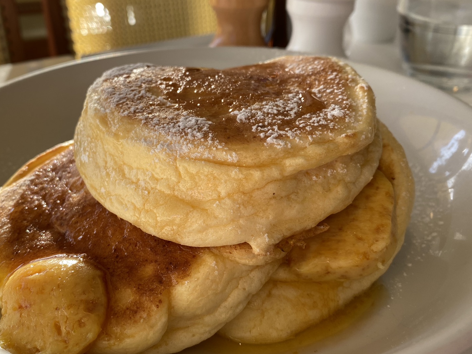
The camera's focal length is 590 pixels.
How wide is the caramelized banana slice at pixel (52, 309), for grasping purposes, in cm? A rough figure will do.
About 4 centimeters across.
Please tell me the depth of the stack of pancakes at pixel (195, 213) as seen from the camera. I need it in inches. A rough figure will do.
About 9 inches.
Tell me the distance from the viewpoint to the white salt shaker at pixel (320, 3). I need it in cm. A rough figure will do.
I'd estimate 42 centimeters.
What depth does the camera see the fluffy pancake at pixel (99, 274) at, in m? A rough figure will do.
The camera is 0.22 meters from the fluffy pancake at pixel (99, 274).
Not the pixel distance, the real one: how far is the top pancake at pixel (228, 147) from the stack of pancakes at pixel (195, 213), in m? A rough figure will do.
approx 0.03 meters
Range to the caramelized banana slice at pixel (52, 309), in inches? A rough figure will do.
Roughly 8 inches from the viewpoint.
